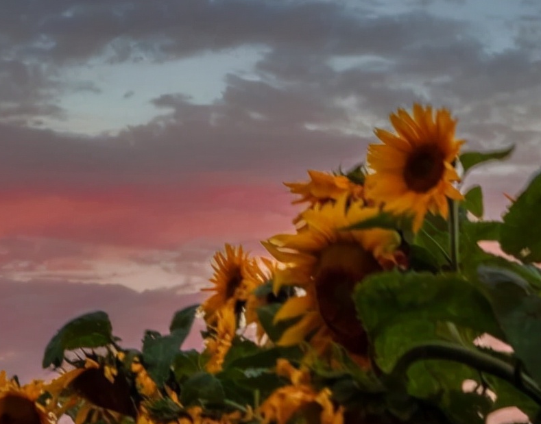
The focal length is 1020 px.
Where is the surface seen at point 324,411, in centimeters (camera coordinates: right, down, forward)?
(5, 17, 89)

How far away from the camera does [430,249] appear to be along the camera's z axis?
1.30 meters

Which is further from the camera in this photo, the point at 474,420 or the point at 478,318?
the point at 474,420

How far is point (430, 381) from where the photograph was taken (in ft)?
3.55

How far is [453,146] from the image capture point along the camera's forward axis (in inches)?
50.6

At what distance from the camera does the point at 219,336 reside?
2022 mm

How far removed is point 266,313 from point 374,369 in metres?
0.23

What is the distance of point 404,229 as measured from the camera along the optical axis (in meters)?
1.22

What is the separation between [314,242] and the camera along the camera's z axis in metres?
1.19

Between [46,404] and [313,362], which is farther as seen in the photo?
[46,404]

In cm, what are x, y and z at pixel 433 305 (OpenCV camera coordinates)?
(13, 8, 83)

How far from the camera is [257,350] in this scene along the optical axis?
1.51m

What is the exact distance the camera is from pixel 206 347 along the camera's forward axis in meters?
2.16

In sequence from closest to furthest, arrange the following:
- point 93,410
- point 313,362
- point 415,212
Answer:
point 313,362 < point 415,212 < point 93,410

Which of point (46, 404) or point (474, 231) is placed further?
point (46, 404)

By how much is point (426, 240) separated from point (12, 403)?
4.66 feet

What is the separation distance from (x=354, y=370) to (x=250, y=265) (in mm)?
1217

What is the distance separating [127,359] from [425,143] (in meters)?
0.92

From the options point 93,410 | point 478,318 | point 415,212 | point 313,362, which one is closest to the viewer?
point 478,318

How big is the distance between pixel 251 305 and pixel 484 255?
0.46 metres

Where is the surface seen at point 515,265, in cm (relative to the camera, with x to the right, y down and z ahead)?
(26, 6, 106)

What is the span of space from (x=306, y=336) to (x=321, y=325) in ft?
0.07

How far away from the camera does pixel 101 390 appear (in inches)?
80.4
